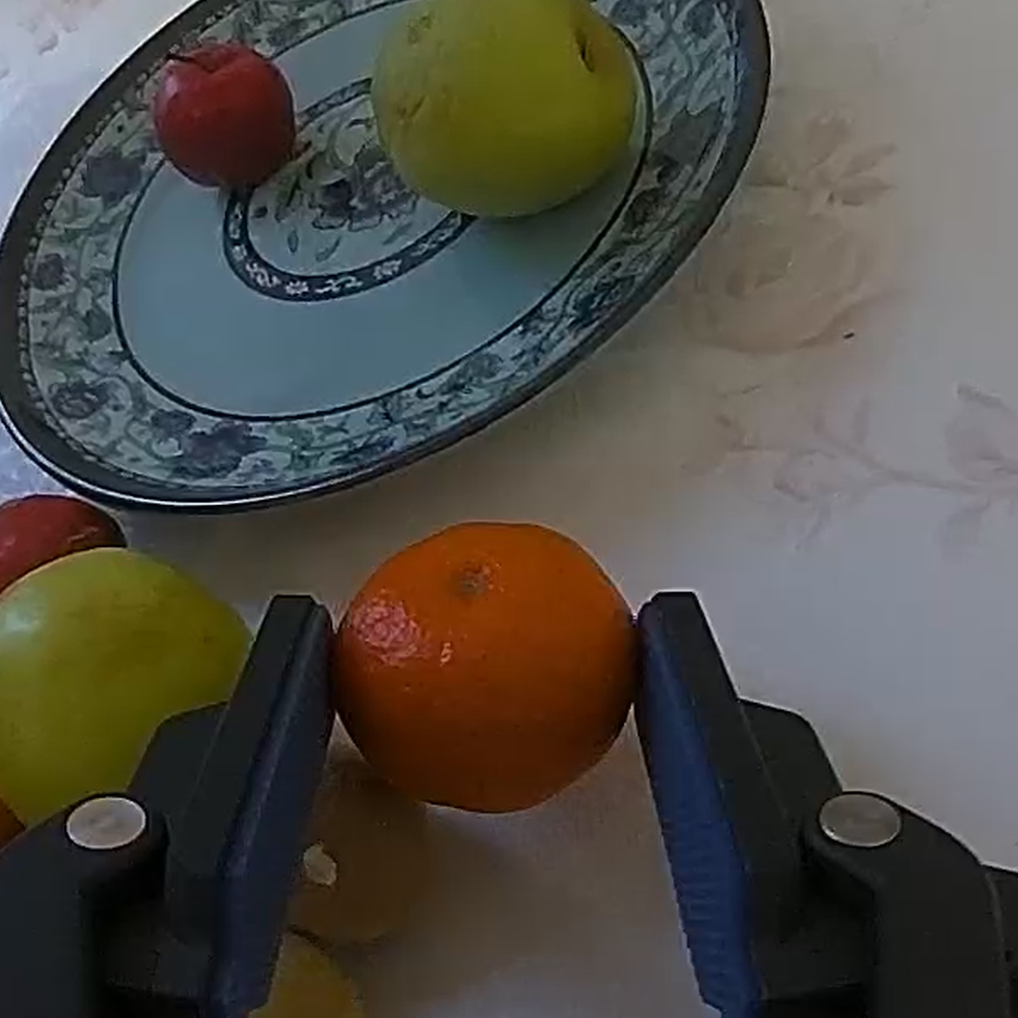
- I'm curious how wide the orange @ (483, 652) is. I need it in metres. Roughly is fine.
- 0.03 m
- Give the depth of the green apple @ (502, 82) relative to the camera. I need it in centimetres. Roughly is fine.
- 17 cm
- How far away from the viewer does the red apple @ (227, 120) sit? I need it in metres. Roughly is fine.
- 0.22 m
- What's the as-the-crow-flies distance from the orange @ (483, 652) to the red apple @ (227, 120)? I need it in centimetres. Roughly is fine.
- 15 cm
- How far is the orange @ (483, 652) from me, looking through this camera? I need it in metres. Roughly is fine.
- 0.11 m
